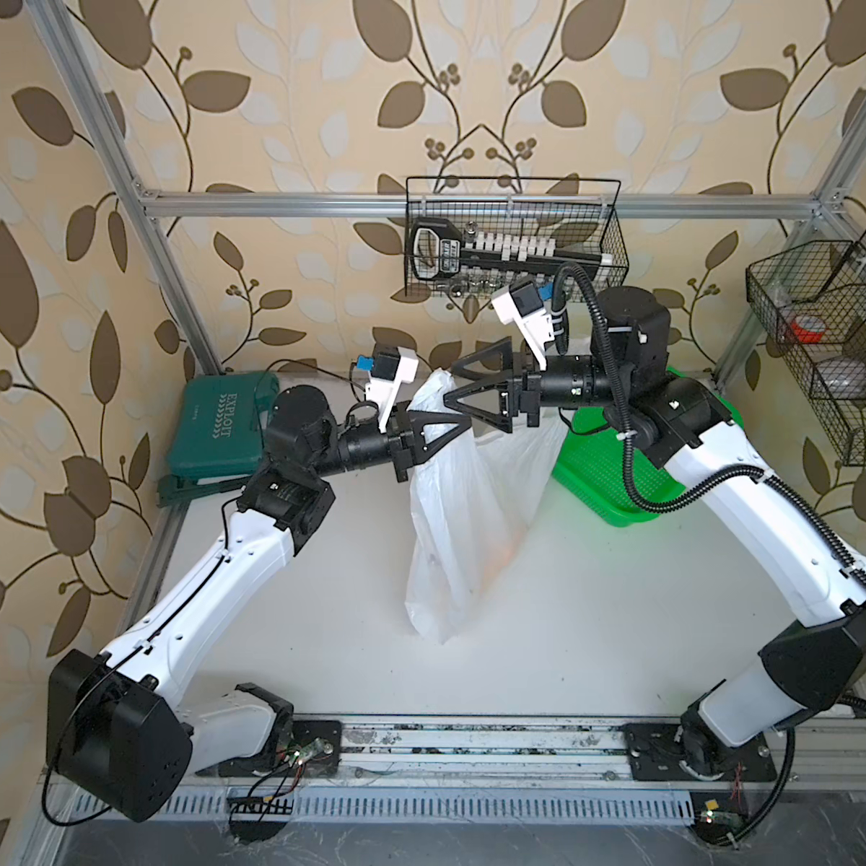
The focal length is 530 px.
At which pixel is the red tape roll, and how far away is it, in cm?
(810, 329), 82.8 cm
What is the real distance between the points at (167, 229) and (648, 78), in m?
0.869
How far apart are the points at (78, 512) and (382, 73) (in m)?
0.816
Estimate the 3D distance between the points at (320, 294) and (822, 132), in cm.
91.9
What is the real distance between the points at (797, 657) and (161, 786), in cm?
54.0
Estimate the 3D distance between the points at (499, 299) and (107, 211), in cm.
75.4
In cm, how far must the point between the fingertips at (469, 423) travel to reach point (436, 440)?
4.4
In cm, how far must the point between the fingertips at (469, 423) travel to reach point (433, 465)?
6.7
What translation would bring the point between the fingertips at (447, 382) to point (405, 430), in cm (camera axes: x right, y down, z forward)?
-4.7, 5.5, -2.8
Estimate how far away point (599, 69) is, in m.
0.790
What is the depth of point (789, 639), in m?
0.464
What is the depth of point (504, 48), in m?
0.777
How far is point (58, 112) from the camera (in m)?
0.789
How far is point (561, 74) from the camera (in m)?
0.798
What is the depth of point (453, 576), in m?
0.697
